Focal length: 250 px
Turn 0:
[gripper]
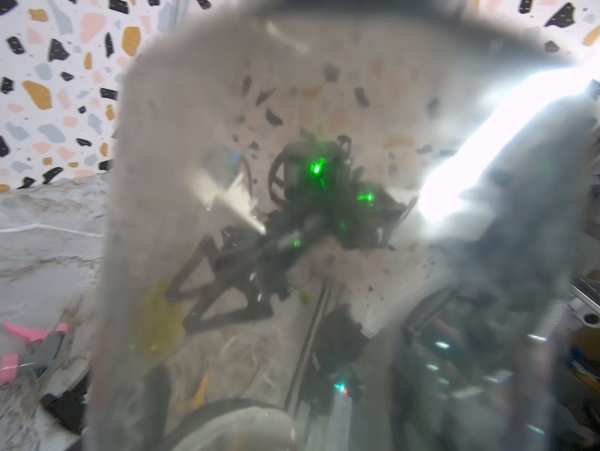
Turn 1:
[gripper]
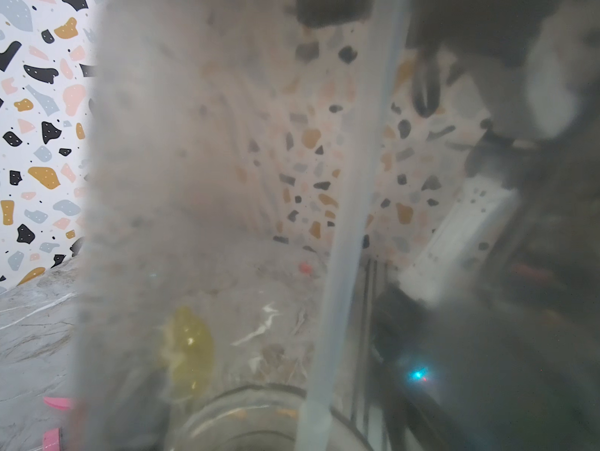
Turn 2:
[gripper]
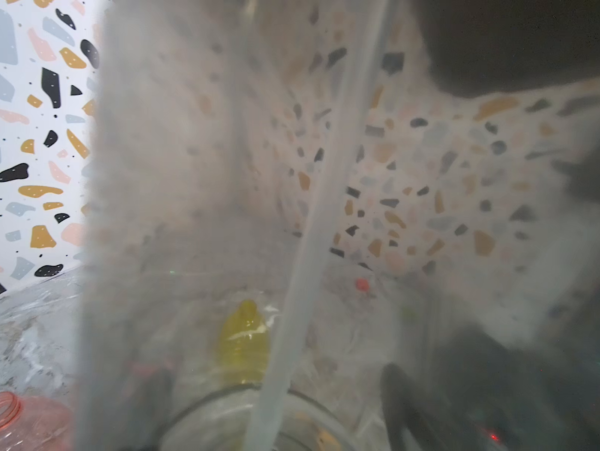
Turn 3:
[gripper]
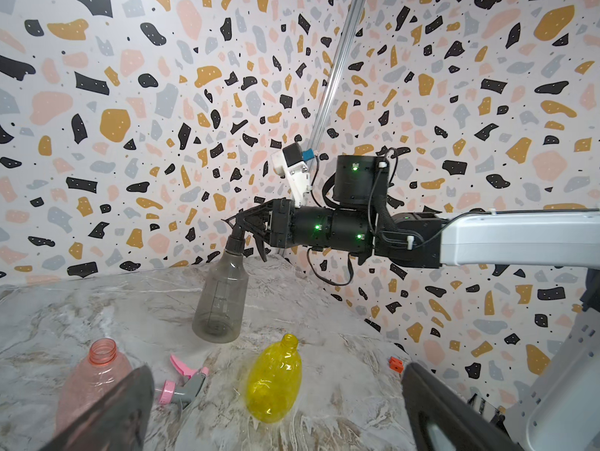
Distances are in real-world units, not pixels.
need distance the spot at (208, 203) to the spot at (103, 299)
roughly 346 millimetres
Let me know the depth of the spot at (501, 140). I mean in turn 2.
roughly 455 millimetres
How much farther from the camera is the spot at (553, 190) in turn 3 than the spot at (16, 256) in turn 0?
201 millimetres
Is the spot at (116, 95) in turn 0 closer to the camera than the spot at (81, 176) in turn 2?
no
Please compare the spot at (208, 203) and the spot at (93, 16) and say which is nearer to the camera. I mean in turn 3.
the spot at (93, 16)
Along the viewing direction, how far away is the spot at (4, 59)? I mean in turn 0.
roughly 424 millimetres
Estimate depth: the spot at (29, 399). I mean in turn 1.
roughly 324 millimetres
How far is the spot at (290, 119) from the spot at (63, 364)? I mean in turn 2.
roughly 587 millimetres
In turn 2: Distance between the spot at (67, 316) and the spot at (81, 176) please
roughly 271 millimetres
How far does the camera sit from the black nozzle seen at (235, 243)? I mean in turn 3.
roughly 438 millimetres
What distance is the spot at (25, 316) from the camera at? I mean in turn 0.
roughly 344 millimetres
